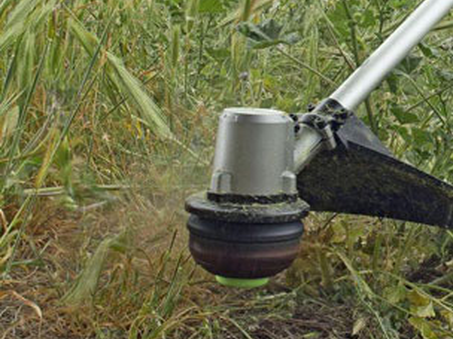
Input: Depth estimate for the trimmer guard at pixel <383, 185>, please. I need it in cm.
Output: approx. 151.3 cm
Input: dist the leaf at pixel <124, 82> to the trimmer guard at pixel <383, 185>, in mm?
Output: approx. 291 mm
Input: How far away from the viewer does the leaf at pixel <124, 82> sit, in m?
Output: approx. 1.542 m
